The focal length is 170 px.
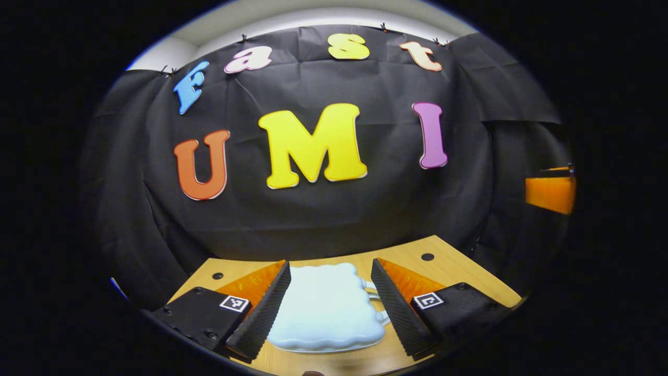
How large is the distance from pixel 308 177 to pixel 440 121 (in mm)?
591

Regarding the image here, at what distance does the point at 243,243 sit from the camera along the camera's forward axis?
0.547 meters

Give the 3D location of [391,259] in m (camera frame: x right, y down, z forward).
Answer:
(0.215, 0.294, 0.538)

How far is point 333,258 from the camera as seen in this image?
1.929 ft

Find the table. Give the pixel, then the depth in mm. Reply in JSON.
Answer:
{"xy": [449, 271], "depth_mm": 393}

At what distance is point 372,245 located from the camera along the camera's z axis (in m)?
0.613

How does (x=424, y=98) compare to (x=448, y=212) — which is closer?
(x=424, y=98)

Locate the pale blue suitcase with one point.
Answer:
[323,310]

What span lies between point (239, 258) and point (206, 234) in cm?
18.3

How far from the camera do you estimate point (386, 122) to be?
0.517 meters

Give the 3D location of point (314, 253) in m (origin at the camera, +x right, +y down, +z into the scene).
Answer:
(-0.070, 0.276, 0.589)

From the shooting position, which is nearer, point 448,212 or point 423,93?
point 423,93

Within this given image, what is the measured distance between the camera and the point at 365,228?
1.934ft

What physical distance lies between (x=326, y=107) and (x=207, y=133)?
47.3 centimetres

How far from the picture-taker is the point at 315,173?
1.724 feet

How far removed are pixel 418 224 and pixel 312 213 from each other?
442 millimetres

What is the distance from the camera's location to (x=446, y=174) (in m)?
0.581

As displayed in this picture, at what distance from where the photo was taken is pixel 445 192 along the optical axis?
600mm

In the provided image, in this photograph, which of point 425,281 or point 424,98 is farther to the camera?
point 424,98
